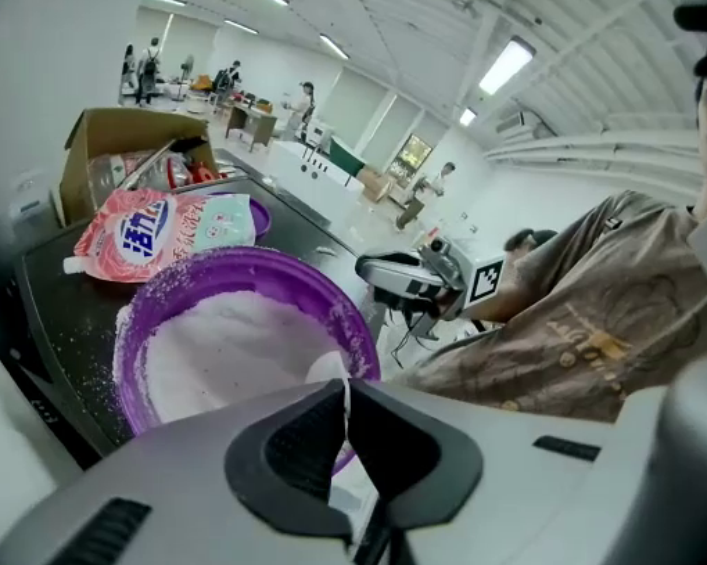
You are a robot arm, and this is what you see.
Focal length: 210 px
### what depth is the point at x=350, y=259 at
52.7 cm

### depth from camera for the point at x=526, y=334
25.9 cm

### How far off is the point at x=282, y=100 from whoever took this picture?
367.4 cm

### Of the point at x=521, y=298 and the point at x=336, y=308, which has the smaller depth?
The point at x=336, y=308

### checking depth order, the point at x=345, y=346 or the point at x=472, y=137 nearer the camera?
The point at x=345, y=346

